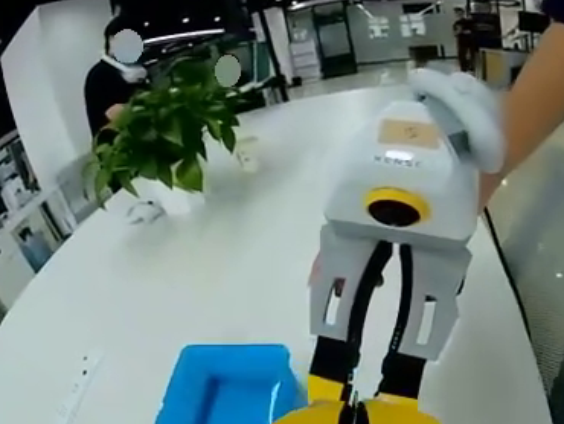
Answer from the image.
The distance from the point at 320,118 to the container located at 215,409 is 113 centimetres.
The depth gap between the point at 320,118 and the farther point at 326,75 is 479 centimetres.
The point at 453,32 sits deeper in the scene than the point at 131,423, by 454 centimetres.
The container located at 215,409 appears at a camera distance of 29 centimetres.
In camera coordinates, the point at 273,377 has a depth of 30 centimetres.
